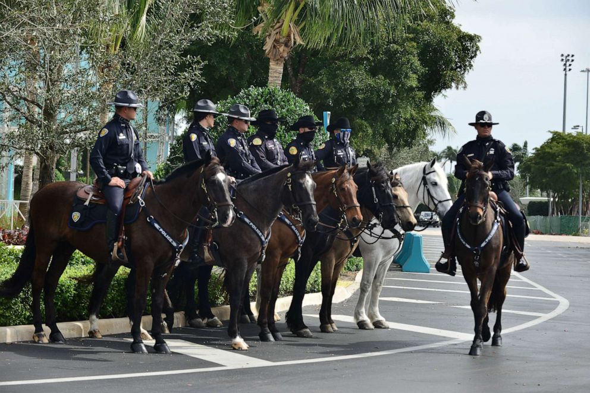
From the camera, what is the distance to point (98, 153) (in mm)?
9914

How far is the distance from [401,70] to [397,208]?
2072 centimetres

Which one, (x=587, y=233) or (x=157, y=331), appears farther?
(x=587, y=233)

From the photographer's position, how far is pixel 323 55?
105 ft

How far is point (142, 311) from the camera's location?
949 centimetres

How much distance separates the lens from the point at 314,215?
9883mm

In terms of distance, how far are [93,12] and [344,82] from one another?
1533 centimetres

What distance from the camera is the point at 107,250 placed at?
9.95 m

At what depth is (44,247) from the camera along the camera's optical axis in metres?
10.3

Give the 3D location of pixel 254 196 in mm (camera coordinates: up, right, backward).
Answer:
(-4, -489, -10289)

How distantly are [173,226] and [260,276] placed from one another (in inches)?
72.0

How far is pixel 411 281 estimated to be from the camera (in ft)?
68.4

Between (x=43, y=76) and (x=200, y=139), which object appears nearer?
(x=200, y=139)

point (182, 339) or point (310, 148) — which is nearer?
point (182, 339)

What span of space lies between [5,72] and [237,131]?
7.81 meters

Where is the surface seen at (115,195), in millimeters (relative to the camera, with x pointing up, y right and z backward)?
(10, -2050, -9648)

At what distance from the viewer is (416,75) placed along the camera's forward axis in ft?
107

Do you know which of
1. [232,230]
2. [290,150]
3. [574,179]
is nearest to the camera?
[232,230]

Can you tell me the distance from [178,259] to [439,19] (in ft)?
93.9

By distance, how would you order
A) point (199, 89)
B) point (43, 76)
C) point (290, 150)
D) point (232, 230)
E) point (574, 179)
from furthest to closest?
point (574, 179) → point (199, 89) → point (43, 76) → point (290, 150) → point (232, 230)

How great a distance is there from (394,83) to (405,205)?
2088 centimetres

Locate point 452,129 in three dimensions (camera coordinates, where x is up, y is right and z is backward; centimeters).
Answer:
(342, 796, -4272)

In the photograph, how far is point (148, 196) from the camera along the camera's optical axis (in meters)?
9.83
